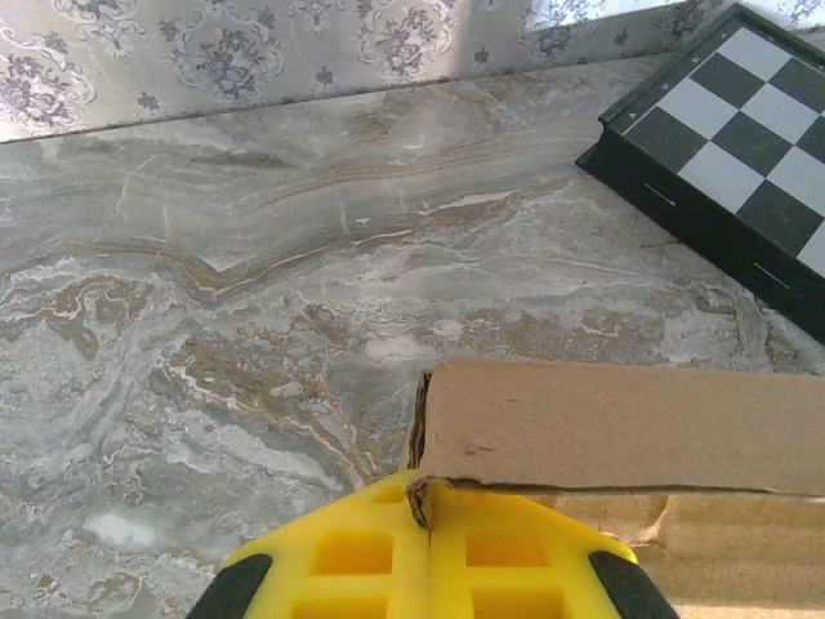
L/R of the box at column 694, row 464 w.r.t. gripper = right
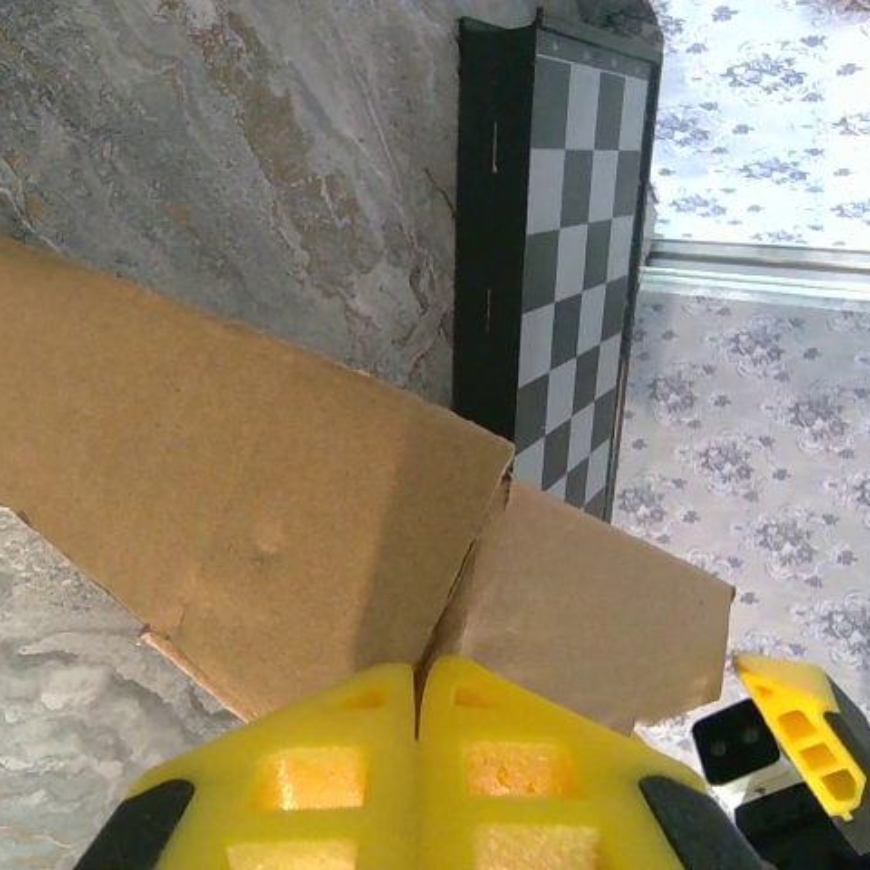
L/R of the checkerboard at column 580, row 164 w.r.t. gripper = right
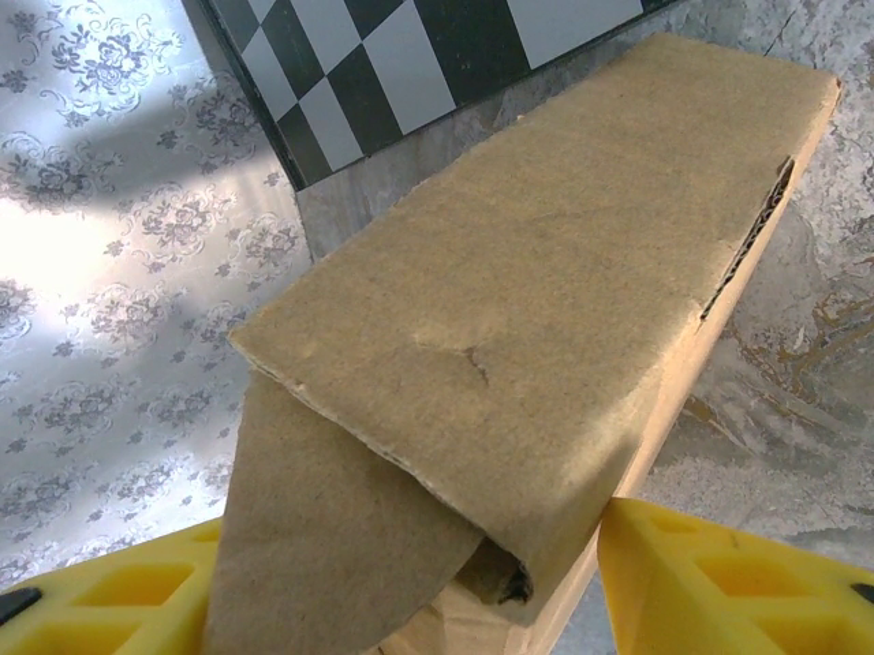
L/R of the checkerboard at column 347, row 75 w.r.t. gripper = left
